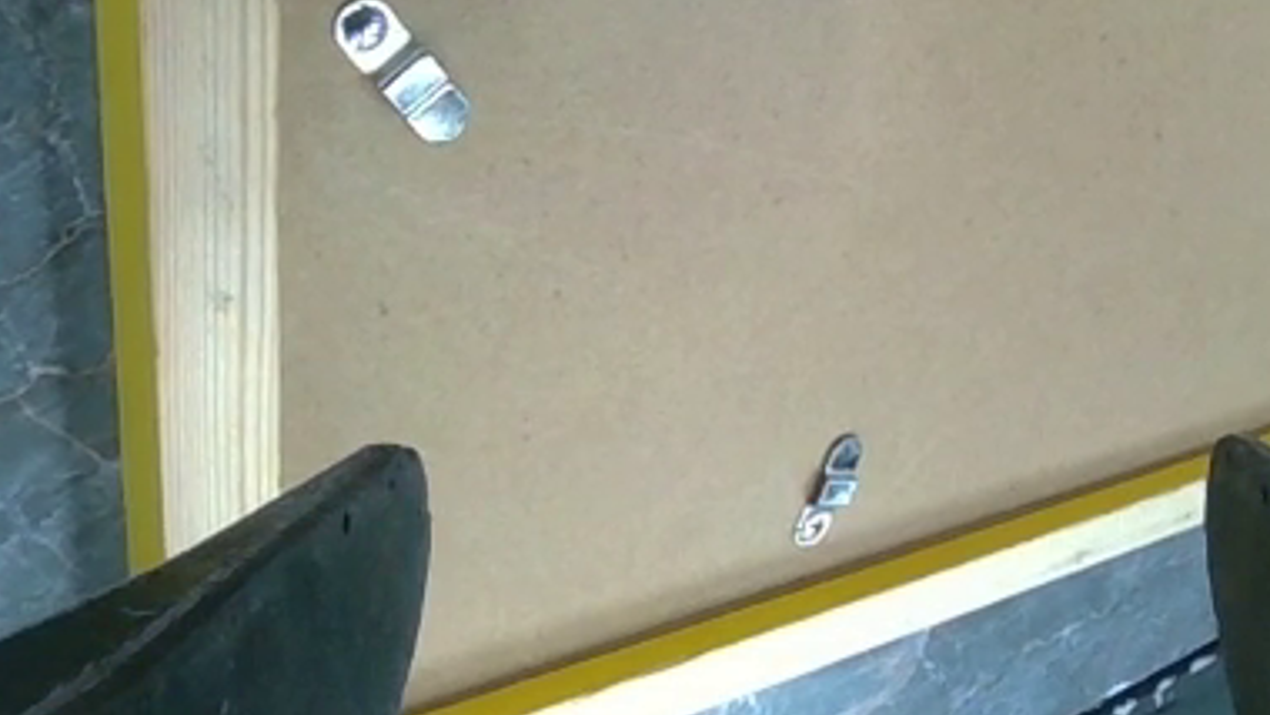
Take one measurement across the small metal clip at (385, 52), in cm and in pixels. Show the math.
Physical size ≈ 2.3 cm
Edges: (343, 7), (460, 131)
Size in pixels = √((460 − 343)² + (131 − 7)²) = 170 px
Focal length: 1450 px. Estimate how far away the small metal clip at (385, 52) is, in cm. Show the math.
Distance = focal length × physical size ÷ size in pixels = 1450 × 2.3 ÷ 170 = 19.6 cm
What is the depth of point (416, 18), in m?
0.187
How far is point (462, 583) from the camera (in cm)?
23.4
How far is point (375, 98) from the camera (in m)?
0.188
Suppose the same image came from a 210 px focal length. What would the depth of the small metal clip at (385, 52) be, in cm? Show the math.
Distance = focal length × physical size ÷ size in pixels = 210 × 2.3 ÷ 170 = 2.8 cm
